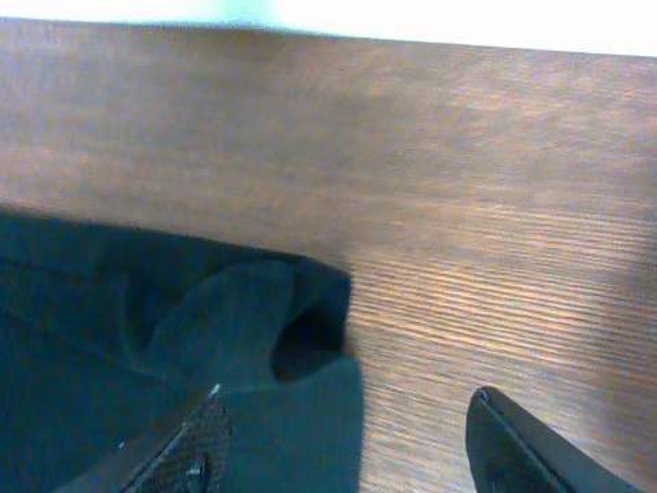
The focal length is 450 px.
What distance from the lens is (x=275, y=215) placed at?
0.732 feet

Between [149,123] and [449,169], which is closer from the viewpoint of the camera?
[449,169]

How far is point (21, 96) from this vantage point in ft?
0.94

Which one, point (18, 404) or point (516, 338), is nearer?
point (516, 338)

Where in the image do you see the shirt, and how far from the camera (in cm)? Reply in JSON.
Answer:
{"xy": [268, 322], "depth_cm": 19.2}

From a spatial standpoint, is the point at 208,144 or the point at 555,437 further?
the point at 208,144

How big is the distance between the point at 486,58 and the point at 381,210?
94mm

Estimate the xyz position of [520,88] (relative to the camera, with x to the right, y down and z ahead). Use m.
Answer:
(0.093, -0.076, 0.209)

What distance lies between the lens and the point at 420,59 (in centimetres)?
22.5

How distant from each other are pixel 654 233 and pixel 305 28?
198 mm

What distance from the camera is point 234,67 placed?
25.1 cm

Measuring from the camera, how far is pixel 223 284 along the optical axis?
205 mm

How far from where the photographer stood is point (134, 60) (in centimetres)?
27.0

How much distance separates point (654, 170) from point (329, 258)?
149mm

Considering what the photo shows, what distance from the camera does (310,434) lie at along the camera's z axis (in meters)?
0.19

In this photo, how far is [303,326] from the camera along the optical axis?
0.639ft

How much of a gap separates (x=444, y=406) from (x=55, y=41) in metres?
0.32

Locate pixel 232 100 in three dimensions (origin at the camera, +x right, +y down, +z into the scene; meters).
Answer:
(-0.053, -0.080, 0.246)
